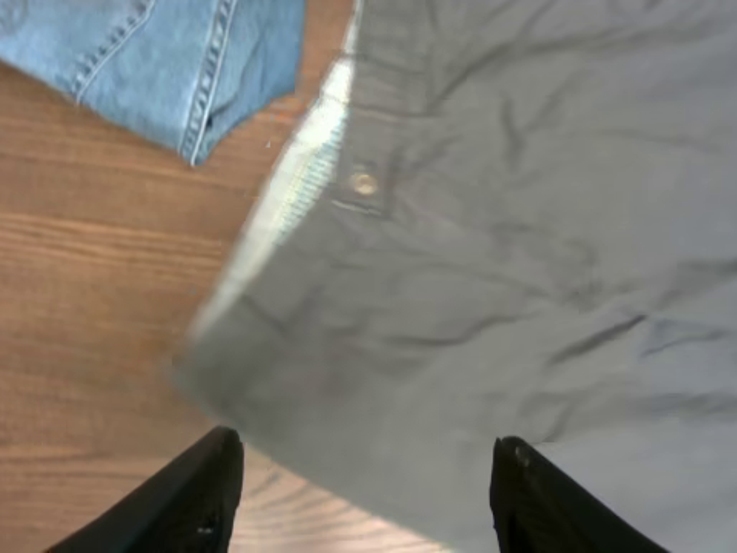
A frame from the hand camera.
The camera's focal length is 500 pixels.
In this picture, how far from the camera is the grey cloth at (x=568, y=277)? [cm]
37.7
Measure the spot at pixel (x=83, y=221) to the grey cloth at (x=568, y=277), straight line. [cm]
35.5
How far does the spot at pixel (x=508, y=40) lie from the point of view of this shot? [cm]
36.6
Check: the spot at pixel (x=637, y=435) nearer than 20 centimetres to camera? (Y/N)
N
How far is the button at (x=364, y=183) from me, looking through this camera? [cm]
36.3
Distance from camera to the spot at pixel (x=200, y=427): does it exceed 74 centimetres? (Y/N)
N
